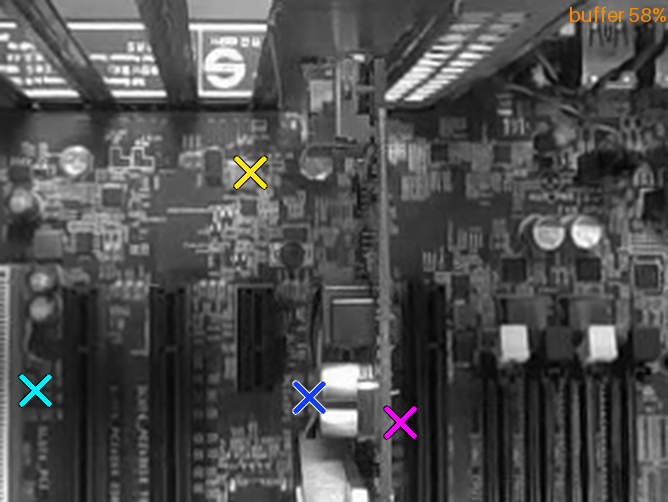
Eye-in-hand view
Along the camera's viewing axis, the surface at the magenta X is two hundred thirty-seven millimetres out.
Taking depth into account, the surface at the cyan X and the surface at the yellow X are seventy-three millimetres apart.
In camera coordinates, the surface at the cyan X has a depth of two hundred twenty-seven millimetres.
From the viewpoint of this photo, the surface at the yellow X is two hundred thirty-six millimetres away.
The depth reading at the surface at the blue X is two hundred thirty-five millimetres.
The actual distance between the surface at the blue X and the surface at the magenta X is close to twenty-three millimetres.
